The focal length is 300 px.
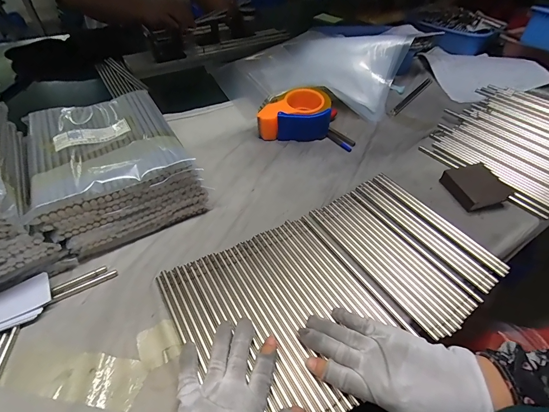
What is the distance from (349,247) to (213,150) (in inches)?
12.30

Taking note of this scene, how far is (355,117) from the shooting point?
2.153 ft

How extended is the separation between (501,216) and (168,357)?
1.663 feet

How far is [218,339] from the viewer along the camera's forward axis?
0.321 m

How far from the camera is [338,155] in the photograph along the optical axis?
0.570 m

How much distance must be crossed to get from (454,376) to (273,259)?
22.7 cm

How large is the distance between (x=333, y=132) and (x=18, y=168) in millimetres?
510

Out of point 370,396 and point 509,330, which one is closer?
point 370,396

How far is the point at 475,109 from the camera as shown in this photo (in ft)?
2.127

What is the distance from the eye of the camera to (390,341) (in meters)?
0.303

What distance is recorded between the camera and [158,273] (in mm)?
387

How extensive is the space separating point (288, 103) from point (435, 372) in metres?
0.485

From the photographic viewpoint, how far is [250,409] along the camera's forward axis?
0.866 ft

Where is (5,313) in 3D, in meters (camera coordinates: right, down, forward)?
(-0.302, 0.120, 0.338)

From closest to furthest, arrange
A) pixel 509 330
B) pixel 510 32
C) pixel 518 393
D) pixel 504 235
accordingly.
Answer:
pixel 518 393 < pixel 504 235 < pixel 509 330 < pixel 510 32

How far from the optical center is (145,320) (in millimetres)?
348

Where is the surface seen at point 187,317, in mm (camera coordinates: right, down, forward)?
(-100, 128, 347)

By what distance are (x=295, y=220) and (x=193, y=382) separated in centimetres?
24.8

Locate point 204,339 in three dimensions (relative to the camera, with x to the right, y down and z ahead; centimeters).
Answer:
(-7.7, 14.6, 33.1)

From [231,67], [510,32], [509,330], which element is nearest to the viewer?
[509,330]

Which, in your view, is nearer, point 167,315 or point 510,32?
point 167,315

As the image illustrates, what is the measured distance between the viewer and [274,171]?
21.02 inches

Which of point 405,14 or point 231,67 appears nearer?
point 231,67
